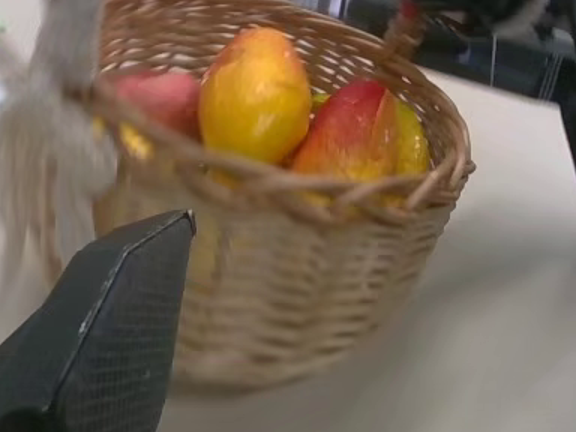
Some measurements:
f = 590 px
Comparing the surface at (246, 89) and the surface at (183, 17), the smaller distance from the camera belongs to the surface at (246, 89).
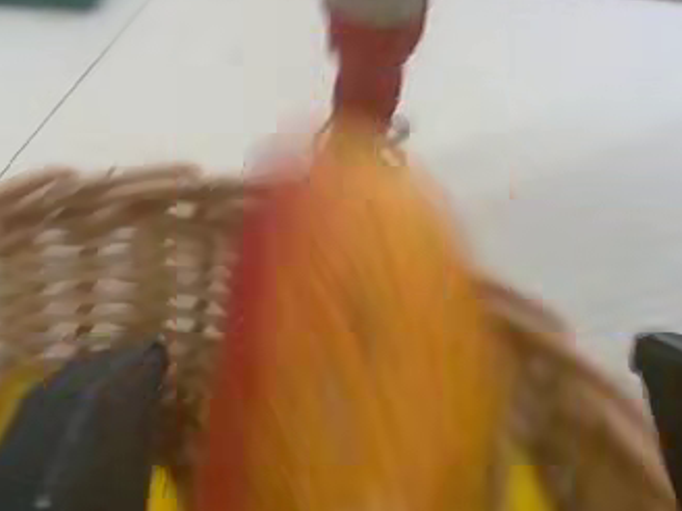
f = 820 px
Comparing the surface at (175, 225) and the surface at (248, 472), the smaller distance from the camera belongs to the surface at (248, 472).
